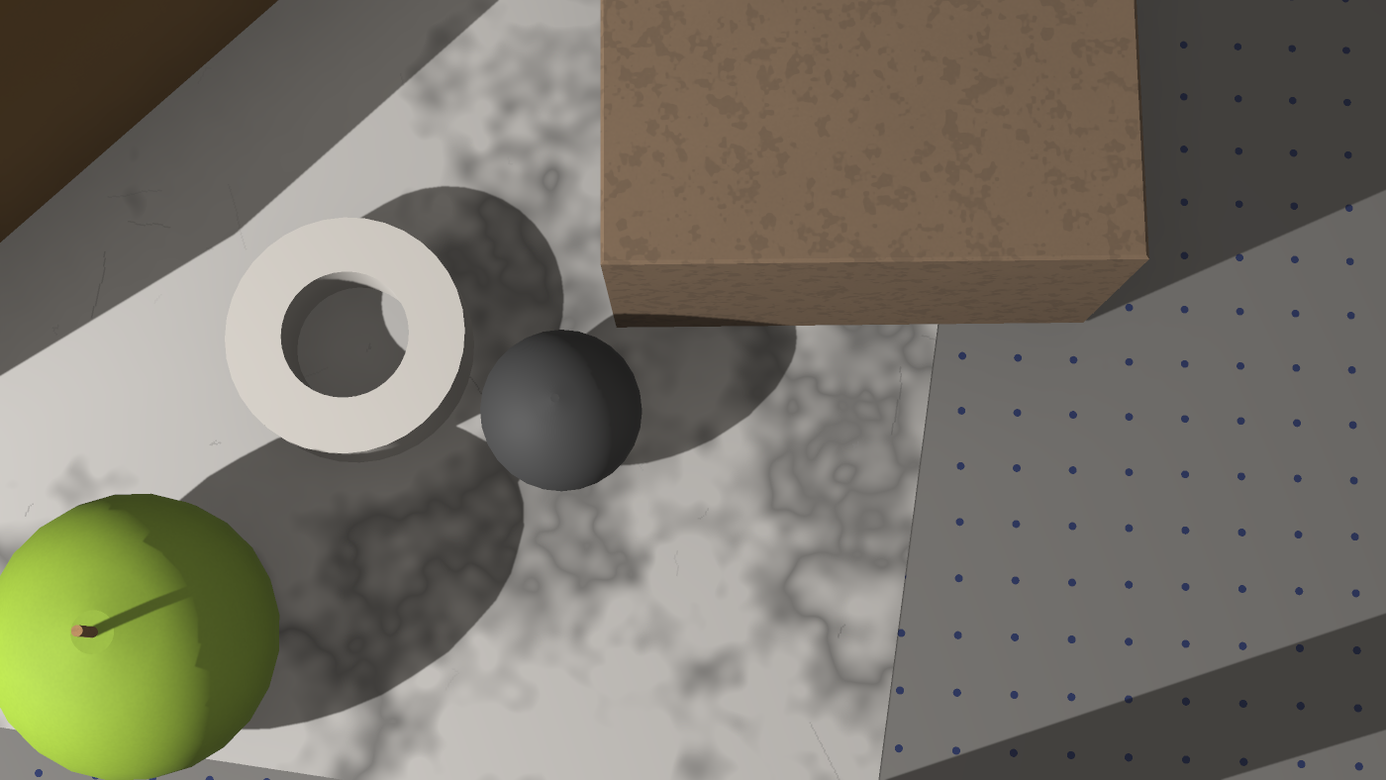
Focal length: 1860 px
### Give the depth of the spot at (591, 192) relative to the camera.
48.8 centimeters

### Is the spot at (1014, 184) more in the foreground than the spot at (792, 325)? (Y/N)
Y

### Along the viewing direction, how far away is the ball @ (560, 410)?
43.8 centimeters

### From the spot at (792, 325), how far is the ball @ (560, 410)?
7.4 centimeters

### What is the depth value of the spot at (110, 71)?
45.9 centimeters

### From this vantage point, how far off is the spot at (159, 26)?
46.0 centimeters

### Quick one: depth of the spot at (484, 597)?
47.1 centimeters

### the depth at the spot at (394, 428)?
45.9 centimeters

